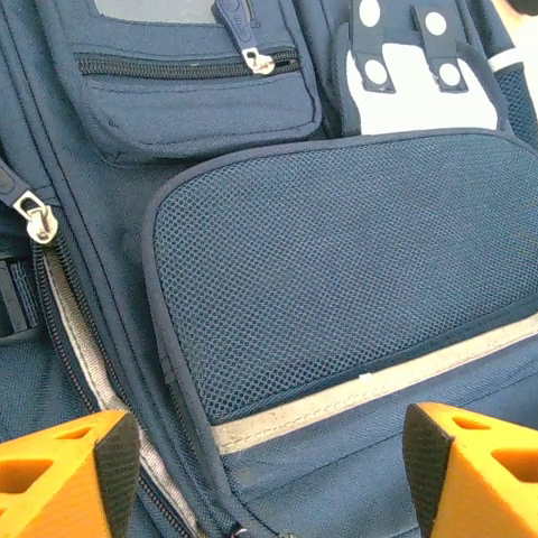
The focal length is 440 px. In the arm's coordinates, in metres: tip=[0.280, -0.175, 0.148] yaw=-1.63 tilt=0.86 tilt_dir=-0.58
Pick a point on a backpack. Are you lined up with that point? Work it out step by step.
Backpack: pixel (257, 226)
Going straight down, the gripper lands at: (187, 416)
Error right in the image ≈ 0.025 m
Error up in the image ≈ 0.070 m
Image right, in the arm's axes = (cos(yaw), sin(yaw)) = (cos(-1.63), sin(-1.63)) = (-0.059, -0.998)
Image up, in the arm's axes = (-sin(yaw), cos(yaw)) = (0.998, -0.059)
Move = error right × image right + error up × image up = 0.025 × (-0.059, -0.998) + 0.070 × (0.998, -0.059) = (0.068, -0.029) m
Goal = tip + move = (0.280, -0.175) + (0.068, -0.029) = (0.348, -0.204) m
Length of the move = √(0.068² + (-0.029)²) = 0.074 m
Lined up (within 0.02 m)? 0.074 ≥ 0.02, so no
